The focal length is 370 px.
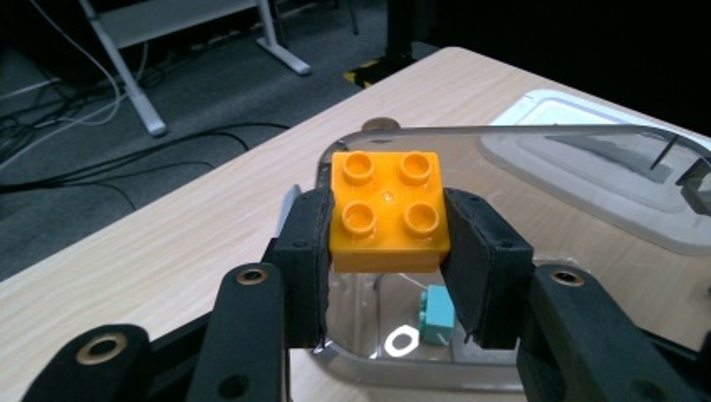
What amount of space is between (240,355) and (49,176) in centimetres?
180.7

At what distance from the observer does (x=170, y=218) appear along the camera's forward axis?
1.259ft

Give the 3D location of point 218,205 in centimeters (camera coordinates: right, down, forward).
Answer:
(-14.7, 0.4, 39.2)

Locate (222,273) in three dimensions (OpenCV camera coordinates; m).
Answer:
(-0.122, 0.066, 0.332)

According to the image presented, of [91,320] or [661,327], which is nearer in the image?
[661,327]

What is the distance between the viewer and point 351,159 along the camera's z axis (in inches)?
4.36

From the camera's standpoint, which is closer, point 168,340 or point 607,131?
point 168,340

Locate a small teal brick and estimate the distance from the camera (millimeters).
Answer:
(436, 312), 257 millimeters

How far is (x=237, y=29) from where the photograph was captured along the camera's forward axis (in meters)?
2.165

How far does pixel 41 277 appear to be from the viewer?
0.343 meters

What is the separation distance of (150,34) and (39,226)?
3.102 feet

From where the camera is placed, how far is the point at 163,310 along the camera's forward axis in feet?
1.021

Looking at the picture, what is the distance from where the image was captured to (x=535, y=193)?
0.906ft

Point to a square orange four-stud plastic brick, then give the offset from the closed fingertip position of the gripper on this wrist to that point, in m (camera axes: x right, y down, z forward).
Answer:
(386,200), offset (-0.001, -0.008, -0.008)

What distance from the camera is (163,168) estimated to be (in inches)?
55.21

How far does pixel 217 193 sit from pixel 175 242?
0.232ft

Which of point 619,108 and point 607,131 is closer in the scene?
point 607,131

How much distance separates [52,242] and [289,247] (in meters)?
1.485

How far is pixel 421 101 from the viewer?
50.1 cm
